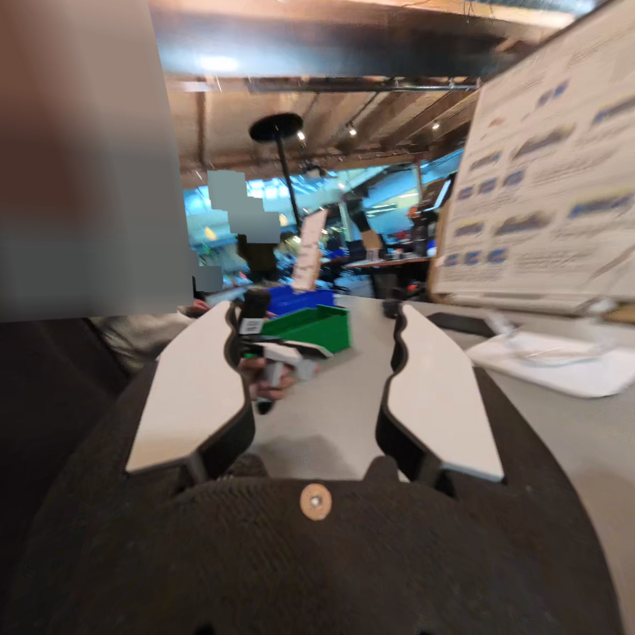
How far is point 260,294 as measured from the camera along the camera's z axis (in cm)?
44.6

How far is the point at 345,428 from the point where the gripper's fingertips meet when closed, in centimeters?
34.1

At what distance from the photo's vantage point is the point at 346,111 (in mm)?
4799

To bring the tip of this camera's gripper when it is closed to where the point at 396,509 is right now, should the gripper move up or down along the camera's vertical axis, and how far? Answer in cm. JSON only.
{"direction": "down", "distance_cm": 4.3}

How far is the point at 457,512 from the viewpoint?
4.9cm

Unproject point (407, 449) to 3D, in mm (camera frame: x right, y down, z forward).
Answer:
(23, 34, 68)

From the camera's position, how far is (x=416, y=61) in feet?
8.495

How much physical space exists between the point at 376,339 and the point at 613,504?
544mm

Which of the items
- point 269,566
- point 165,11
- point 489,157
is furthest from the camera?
point 165,11

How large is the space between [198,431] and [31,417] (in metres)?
0.279

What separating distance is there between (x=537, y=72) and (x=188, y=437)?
720 millimetres

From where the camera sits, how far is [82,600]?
3.9cm

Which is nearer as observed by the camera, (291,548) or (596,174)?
(291,548)

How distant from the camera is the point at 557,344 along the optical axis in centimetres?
51.2

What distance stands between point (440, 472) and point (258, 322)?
426 mm

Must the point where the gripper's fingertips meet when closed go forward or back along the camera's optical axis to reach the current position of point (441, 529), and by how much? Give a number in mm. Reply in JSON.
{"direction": "back", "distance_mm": 99}

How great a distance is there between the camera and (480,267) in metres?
0.468

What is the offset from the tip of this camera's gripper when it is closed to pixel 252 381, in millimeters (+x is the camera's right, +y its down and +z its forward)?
(-98, 103, 253)

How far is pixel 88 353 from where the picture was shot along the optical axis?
1.060 ft

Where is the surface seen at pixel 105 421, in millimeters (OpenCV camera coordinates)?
(-54, 27, 68)

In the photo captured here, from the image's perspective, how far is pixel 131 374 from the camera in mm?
394

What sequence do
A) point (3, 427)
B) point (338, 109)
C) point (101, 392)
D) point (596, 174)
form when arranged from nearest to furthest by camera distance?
point (3, 427) → point (101, 392) → point (596, 174) → point (338, 109)

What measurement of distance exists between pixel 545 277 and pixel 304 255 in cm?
131.9

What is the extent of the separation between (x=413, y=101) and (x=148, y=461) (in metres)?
6.513

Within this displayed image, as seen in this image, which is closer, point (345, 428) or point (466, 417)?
point (466, 417)

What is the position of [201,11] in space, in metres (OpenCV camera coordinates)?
(-0.812, -2.137, 1.862)

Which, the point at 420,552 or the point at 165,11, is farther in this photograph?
the point at 165,11
